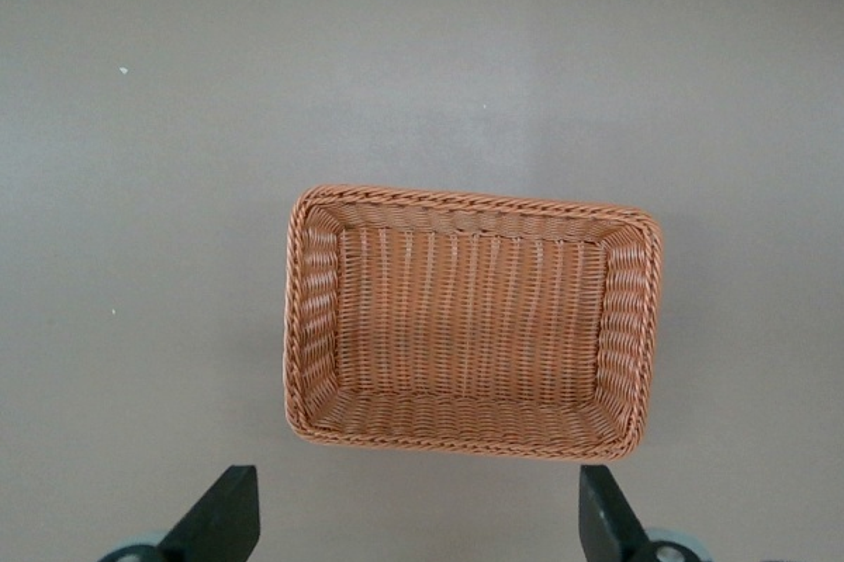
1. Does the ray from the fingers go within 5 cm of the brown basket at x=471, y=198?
Nope
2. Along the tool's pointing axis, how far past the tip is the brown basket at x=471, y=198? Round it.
34 cm from the fingertips.
